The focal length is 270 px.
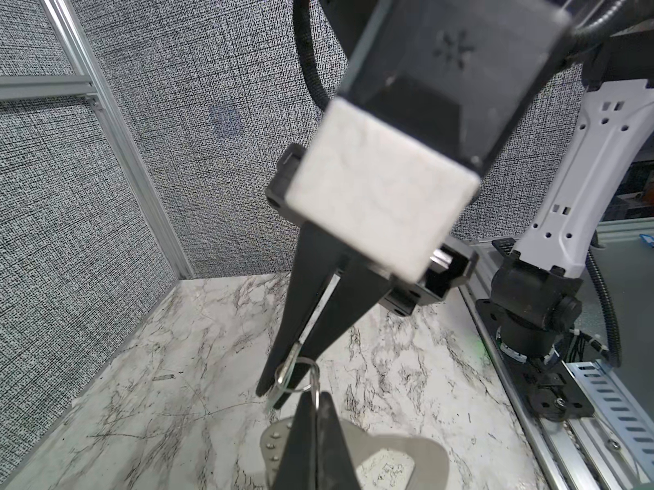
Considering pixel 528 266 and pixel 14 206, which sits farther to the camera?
pixel 14 206

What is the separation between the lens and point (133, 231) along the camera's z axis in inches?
26.14

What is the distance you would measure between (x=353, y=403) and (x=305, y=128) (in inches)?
19.86

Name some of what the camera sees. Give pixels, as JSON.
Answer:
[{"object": "wire rings", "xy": [306, 376]}]

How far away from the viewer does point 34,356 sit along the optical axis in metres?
0.446

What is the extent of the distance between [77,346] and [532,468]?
753mm

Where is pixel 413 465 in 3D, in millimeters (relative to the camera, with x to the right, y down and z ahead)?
(102, 246, 325)

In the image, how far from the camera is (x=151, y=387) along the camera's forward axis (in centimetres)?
46.6

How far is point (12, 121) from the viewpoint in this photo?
0.444 meters

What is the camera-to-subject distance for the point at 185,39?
54.0 centimetres

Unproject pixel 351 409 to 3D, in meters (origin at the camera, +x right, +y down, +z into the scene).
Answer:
(0.034, 0.221, 0.390)

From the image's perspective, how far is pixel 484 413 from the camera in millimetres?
364

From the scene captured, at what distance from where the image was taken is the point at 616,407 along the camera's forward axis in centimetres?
35.0

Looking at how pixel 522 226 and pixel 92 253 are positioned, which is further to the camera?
pixel 522 226

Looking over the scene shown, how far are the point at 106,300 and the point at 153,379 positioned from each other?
0.231 m

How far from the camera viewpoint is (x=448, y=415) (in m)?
0.369

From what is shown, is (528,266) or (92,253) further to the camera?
(92,253)

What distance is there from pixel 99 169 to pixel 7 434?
1.570 ft
